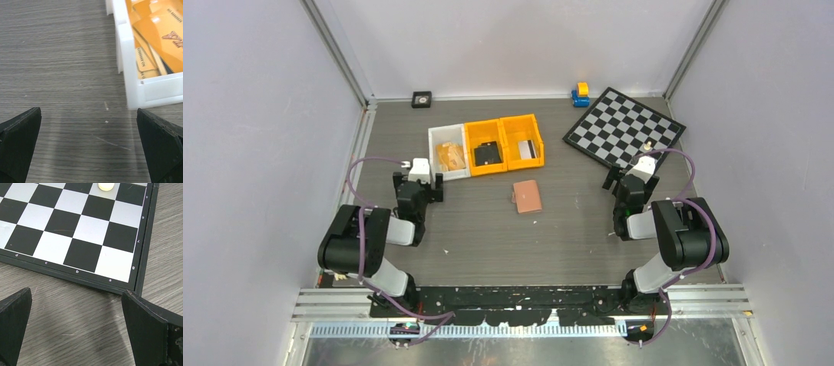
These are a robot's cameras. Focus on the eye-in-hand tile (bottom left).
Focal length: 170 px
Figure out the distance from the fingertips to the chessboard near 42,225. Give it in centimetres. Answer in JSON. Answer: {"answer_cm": 10.1}
